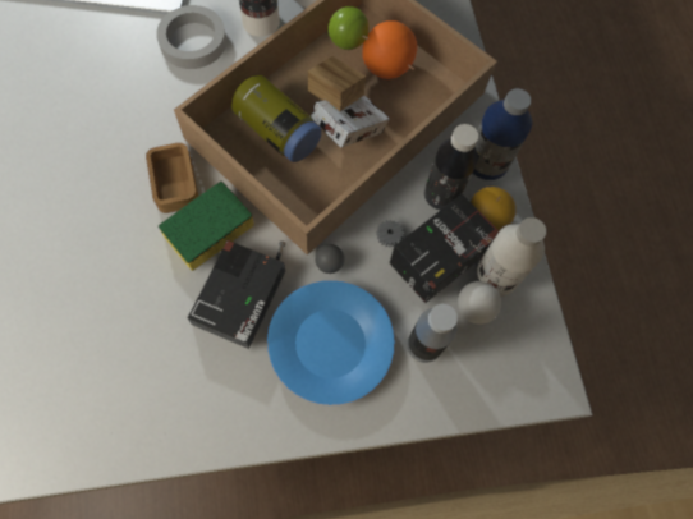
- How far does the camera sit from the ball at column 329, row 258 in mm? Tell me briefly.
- 813 millimeters.
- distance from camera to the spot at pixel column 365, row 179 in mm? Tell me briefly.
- 816 millimeters or so.
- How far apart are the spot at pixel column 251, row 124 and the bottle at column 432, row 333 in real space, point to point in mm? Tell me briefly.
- Estimated: 397 millimeters.
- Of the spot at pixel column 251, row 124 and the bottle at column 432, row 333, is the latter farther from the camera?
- nope
